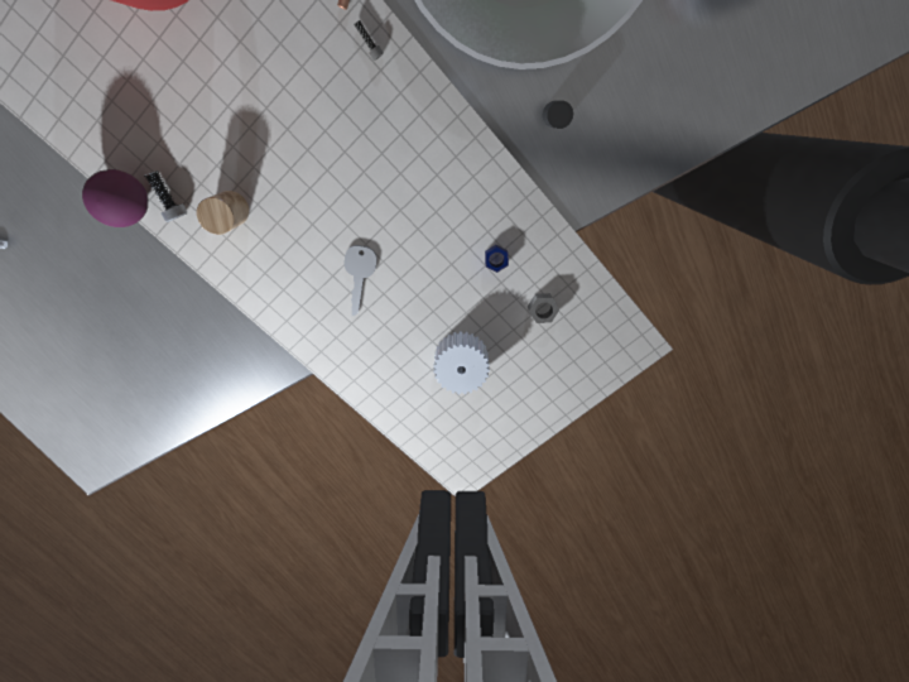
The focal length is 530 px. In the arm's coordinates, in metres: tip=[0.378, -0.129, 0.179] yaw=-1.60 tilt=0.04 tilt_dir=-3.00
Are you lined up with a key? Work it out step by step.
Key: pixel (359, 270)
Where the gripper would land: (454, 235)
Gap right in the image ~ -0.067 m
Gap up in the image ~ -0.026 m
Image right, in the arm's axes = (cos(yaw), sin(yaw)) = (cos(-1.60), sin(-1.60)) = (-0.029, -1.000)
Image up, in the arm's axes = (-sin(yaw), cos(yaw)) = (1.000, -0.029)
Move = gap right * image right + gap up * image up = -0.067 * (-0.029, -1.000) + (-0.026) * (1.000, -0.029) = (-0.024, 0.068) m
New position = tip + move = (0.378, -0.129) + (-0.024, 0.068) = (0.354, -0.061) m
Length of the move = sqrt((-0.024)**2 + 0.068**2) = 0.072 m
Lined up (within 0.02 m)? 0.072 >= 0.02, so no
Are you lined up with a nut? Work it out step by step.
Nut: pixel (501, 264)
Where the gripper would land: (454, 235)
Gap right in the image ~ 0.034 m
Gap up in the image ~ -0.019 m
Image right, in the arm's axes = (cos(yaw), sin(yaw)) = (cos(-1.60), sin(-1.60)) = (-0.029, -1.000)
Image up, in the arm's axes = (-sin(yaw), cos(yaw)) = (1.000, -0.029)
Move = gap right * image right + gap up * image up = 0.034 * (-0.029, -1.000) + (-0.019) * (1.000, -0.029) = (-0.020, -0.033) m
New position = tip + move = (0.378, -0.129) + (-0.020, -0.033) = (0.358, -0.162) m
Length of the move = sqrt((-0.020)**2 + (-0.033)**2) = 0.039 m
Lined up (within 0.02 m)? 0.039 >= 0.02, so no
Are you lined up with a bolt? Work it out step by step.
Bolt: pixel (369, 42)
Where the gripper would land: (454, 235)
Gap right in the image ~ -0.052 m
Gap up in the image ~ 0.117 m
Image right, in the arm's axes = (cos(yaw), sin(yaw)) = (cos(-1.60), sin(-1.60)) = (-0.029, -1.000)
Image up, in the arm's axes = (-sin(yaw), cos(yaw)) = (1.000, -0.029)
Move = gap right * image right + gap up * image up = -0.052 * (-0.029, -1.000) + 0.117 * (1.000, -0.029) = (0.119, 0.049) m
New position = tip + move = (0.378, -0.129) + (0.119, 0.049) = (0.497, -0.080) m
Length of the move = sqrt(0.119**2 + 0.049**2) = 0.129 m
Lined up (within 0.02 m)? 0.129 >= 0.02, so no
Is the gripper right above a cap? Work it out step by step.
Cap: pixel (558, 114)
Where the gripper would land: (454, 235)
Gap right in the image ~ 0.063 m
Gap up in the image ~ 0.079 m
Image right, in the arm's axes = (cos(yaw), sin(yaw)) = (cos(-1.60), sin(-1.60)) = (-0.029, -1.000)
Image up, in the arm's axes = (-sin(yaw), cos(yaw)) = (1.000, -0.029)
Move = gap right * image right + gap up * image up = 0.063 * (-0.029, -1.000) + 0.079 * (1.000, -0.029) = (0.077, -0.065) m
New position = tip + move = (0.378, -0.129) + (0.077, -0.065) = (0.455, -0.194) m
Length of the move = sqrt(0.077**2 + (-0.065)**2) = 0.101 m
Lined up (within 0.02 m)? 0.101 >= 0.02, so no
